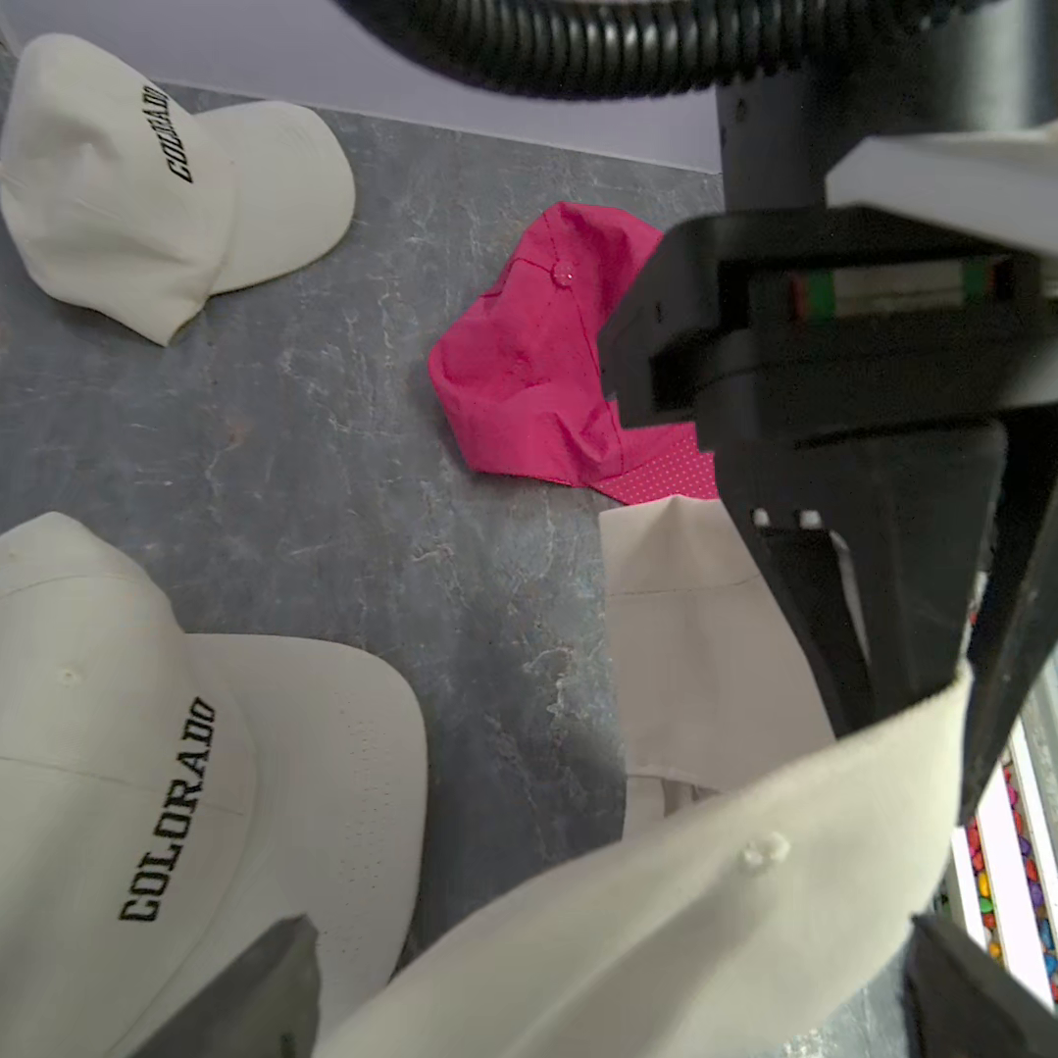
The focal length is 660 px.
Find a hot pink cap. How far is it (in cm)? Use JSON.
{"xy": [514, 370], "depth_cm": 41.2}
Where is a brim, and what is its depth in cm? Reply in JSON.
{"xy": [285, 153], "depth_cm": 47.2}
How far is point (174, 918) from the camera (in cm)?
26.0
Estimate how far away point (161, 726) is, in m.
0.25
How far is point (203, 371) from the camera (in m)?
0.41
